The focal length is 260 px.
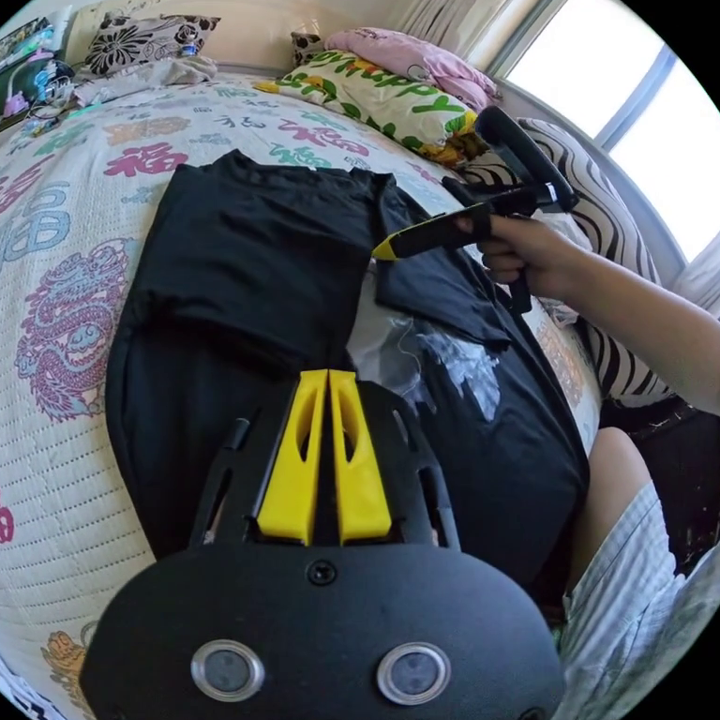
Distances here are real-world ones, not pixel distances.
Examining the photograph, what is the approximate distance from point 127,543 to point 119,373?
0.438 ft

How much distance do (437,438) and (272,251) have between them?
278mm

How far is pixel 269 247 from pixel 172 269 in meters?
0.12

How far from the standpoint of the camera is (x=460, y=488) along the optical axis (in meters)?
0.25

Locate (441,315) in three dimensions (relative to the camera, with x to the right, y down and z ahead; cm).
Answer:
(10.9, -5.9, 34.2)

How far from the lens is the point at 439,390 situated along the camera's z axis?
11.61 inches

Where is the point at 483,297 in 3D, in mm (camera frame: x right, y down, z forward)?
(212, -106, 421)

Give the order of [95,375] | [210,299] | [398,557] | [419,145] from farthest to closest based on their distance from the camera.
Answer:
[419,145]
[210,299]
[95,375]
[398,557]

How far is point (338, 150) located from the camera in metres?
0.54

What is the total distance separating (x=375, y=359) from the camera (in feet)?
0.91

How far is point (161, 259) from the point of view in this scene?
0.21m

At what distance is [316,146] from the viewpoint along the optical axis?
508 millimetres

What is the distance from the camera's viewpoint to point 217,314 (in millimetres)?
214

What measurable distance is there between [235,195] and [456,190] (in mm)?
769

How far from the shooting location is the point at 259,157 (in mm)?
388

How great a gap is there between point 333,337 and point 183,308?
0.485ft

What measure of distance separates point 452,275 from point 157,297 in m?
0.41

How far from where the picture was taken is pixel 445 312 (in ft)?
1.16

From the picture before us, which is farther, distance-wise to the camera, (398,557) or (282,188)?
(282,188)

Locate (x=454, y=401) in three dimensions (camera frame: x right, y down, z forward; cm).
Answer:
(11.1, 4.8, 29.8)

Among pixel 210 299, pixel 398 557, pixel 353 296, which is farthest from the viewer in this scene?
pixel 353 296

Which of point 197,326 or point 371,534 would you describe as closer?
point 371,534

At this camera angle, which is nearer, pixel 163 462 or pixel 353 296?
pixel 163 462
